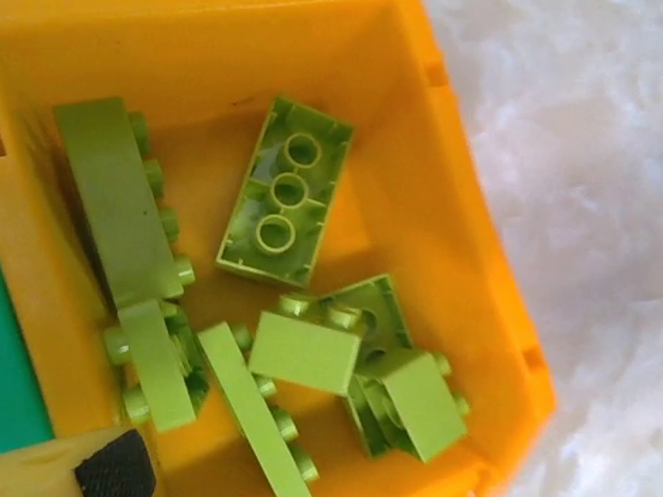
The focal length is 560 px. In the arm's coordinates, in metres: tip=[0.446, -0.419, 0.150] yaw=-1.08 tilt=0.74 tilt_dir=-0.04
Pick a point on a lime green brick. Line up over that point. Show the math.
Lime green brick: pixel (307, 343)
Going straight down, the gripper lands at: (278, 400)
Offset right in the image ≈ 0.000 m
Offset up in the image ≈ 0.021 m
Image right, in the arm's axes = (cos(yaw), sin(yaw)) = (cos(-1.08), sin(-1.08)) = (0.471, -0.882)
Image up, in the arm's axes = (-sin(yaw), cos(yaw)) = (0.882, 0.471)
Move = offset right × image right + offset up × image up = 0.000 × (0.471, -0.882) + 0.021 × (0.882, 0.471) = (0.019, 0.010) m
Target = tip + move = (0.446, -0.419) + (0.019, 0.010) = (0.465, -0.409) m
Length of the move = √(0.019² + 0.010²) = 0.021 m
Lined up already (within 0.02 m)? 0.021 ≥ 0.02, so no
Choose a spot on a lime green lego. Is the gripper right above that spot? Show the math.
Lime green lego: pixel (276, 228)
Going straight down, the gripper lands at: (278, 400)
Offset right in the image ≈ -0.007 m
Offset up in the image ≈ 0.061 m
Image right, in the arm's axes = (cos(yaw), sin(yaw)) = (cos(-1.08), sin(-1.08)) = (0.471, -0.882)
Image up, in the arm's axes = (-sin(yaw), cos(yaw)) = (0.882, 0.471)
Move = offset right × image right + offset up × image up = -0.007 × (0.471, -0.882) + 0.061 × (0.882, 0.471) = (0.051, 0.035) m
Target = tip + move = (0.446, -0.419) + (0.051, 0.035) = (0.497, -0.384) m
Length of the move = √(0.051² + 0.035²) = 0.062 m
Lined up (within 0.02 m)? 0.062 ≥ 0.02, so no
